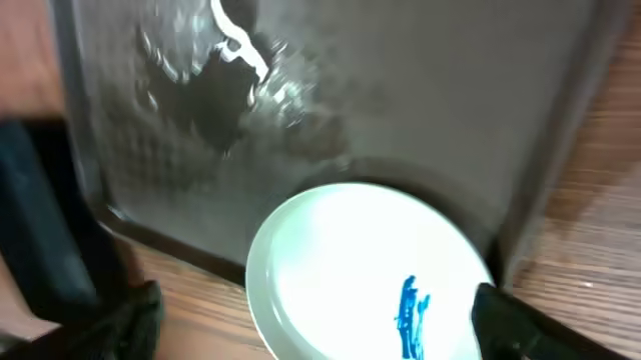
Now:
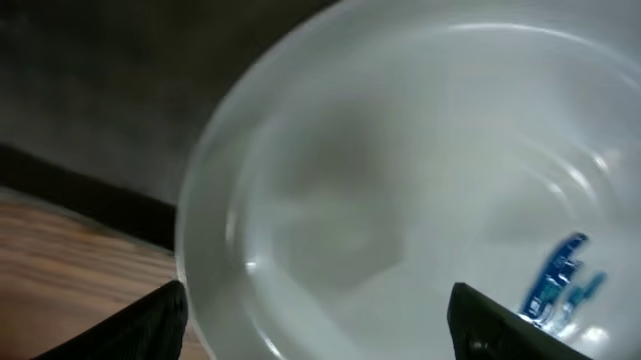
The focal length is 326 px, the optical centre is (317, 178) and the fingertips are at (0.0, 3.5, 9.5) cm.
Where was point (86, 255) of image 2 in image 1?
[206, 293]
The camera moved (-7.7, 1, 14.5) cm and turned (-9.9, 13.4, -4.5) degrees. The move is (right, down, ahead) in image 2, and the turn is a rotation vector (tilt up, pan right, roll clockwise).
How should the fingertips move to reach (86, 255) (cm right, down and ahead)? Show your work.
Match in image 1: (206, 293)
Lens distortion: small
Corrected for the turn = (206, 293) rotated by (9.9, -13.4, 4.5) degrees = (112, 230)
Parallax in x = 112 - 86 = 26 px
Pixels from centre = 112 - 317 = -205 px
Depth = (focal length × move right - pixels from centre × move ahead) / parallax = (326 × (-7.7) - (-205) × 14.5) / 26 = (-2510.2 - (-2972.5)) / 26 = 462.3 / 26 = 17.8 cm
Right of the camera ≈ -12.8 cm
Down from the camera ≈ 4.2 cm
Offset = (right, down, depth) - fingertips = (-12.8, 4.2, 17.8) - (0.0, 3.5, 9.5) = (-12.8, 0.7, 8.3) cm
Between the fingers? no
